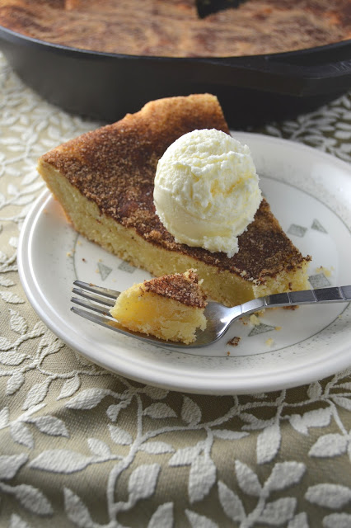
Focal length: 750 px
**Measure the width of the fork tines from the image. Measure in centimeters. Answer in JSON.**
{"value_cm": 1.9}

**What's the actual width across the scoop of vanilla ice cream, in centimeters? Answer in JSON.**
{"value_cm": 4.6}

